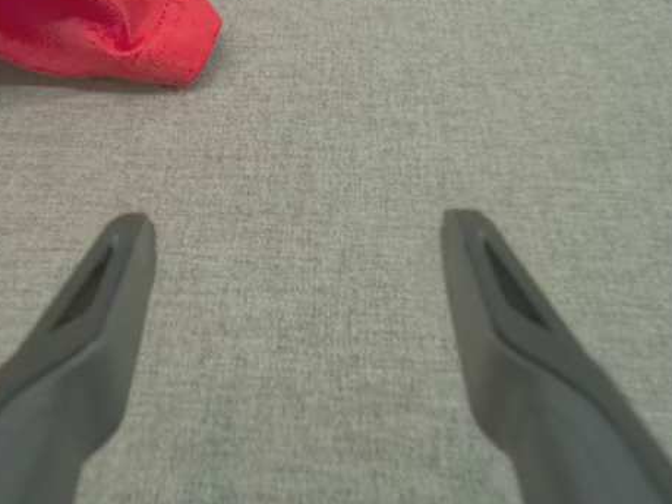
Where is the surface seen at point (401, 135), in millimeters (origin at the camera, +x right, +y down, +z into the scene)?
(18, -32, 196)

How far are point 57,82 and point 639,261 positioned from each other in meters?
0.163

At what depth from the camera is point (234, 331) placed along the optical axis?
6.19 inches

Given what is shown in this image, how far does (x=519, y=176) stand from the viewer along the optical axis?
19.1 cm

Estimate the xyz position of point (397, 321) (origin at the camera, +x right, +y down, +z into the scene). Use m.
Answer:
(0.013, 0.015, 0.162)

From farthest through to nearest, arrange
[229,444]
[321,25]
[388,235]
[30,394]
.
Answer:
[321,25], [388,235], [229,444], [30,394]

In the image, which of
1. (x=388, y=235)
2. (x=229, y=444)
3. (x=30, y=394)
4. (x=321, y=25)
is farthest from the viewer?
(x=321, y=25)

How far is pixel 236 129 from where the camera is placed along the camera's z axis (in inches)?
7.62

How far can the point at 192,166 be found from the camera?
7.26 inches

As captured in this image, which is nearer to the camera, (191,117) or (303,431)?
(303,431)

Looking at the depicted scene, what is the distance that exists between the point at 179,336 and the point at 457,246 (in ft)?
0.243

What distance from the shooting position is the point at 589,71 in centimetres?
22.1

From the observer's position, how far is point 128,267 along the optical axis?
0.097 m

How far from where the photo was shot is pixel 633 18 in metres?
0.241

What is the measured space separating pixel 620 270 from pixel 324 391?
0.076m

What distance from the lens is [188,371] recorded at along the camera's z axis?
0.151 metres

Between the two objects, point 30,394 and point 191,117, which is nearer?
point 30,394

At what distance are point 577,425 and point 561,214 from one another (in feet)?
0.373

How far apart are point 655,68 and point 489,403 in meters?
0.169

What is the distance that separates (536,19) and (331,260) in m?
0.122

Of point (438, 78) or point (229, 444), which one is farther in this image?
point (438, 78)

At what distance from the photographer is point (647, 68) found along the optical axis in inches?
8.81

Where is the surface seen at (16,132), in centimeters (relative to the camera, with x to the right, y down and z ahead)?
(-8.7, -3.2, 18.8)
